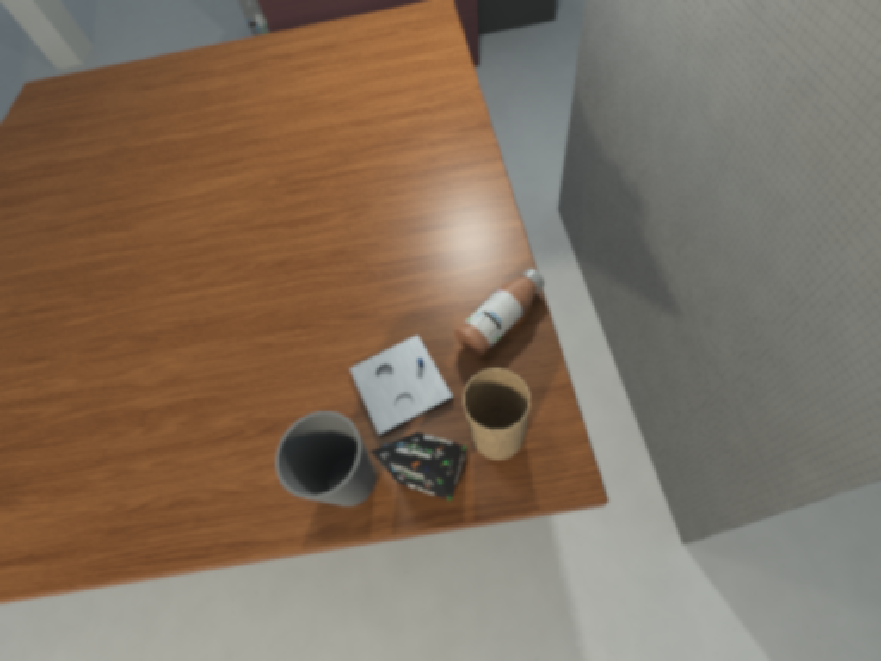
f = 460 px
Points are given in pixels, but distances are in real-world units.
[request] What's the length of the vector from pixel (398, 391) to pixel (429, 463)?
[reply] 15 cm
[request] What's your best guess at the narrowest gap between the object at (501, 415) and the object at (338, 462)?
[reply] 10 cm
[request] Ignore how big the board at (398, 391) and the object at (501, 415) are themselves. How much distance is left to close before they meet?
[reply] 4 cm
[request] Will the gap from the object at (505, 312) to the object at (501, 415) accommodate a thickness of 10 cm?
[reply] no
